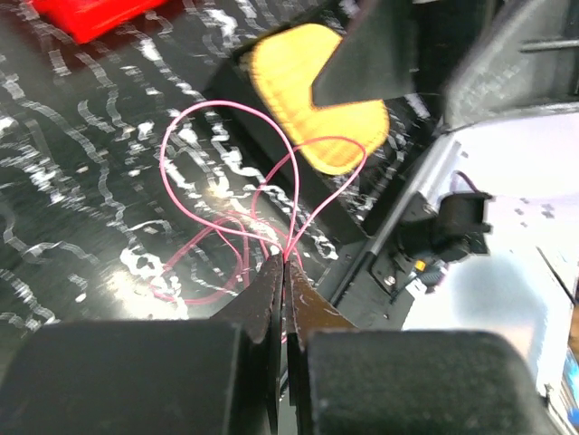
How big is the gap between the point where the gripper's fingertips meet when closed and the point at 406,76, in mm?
146

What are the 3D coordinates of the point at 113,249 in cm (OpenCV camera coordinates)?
(-17.8, 2.9, 35.2)

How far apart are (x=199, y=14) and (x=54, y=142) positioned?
257 mm

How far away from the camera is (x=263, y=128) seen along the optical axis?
0.423 metres

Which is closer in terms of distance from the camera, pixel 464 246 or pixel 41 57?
pixel 41 57

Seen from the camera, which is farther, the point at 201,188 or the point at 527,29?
the point at 201,188

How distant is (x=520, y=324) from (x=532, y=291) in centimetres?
10.6

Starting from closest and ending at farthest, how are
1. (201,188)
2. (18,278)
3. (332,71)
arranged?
(332,71)
(18,278)
(201,188)

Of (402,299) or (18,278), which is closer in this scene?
(18,278)

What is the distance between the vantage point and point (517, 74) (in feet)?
0.432

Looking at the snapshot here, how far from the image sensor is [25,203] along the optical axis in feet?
1.048

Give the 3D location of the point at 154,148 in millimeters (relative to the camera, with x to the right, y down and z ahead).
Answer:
(-154, -82, 396)

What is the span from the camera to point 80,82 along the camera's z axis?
0.367 m

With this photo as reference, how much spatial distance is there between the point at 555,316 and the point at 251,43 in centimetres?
91.0

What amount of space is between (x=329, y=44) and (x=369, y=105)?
0.107 meters

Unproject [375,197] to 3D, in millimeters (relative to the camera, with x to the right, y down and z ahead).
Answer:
(139, -39, 579)

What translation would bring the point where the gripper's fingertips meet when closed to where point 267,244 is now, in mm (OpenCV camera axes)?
(-28, 10, 300)

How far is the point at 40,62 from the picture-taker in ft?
1.149

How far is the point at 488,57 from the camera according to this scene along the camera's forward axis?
0.124m

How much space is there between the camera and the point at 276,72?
450mm

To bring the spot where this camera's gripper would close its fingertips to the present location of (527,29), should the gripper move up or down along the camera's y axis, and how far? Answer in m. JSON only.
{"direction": "up", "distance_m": 0.089}

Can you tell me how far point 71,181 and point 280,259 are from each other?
11.51 inches

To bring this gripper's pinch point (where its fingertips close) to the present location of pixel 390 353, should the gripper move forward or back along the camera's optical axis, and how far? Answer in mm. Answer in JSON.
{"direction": "back", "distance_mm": 109}

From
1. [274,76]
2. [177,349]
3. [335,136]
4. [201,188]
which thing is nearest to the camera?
[177,349]

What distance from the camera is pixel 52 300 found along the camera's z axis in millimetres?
315

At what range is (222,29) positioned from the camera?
1.579ft

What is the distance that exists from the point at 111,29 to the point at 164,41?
0.058 m
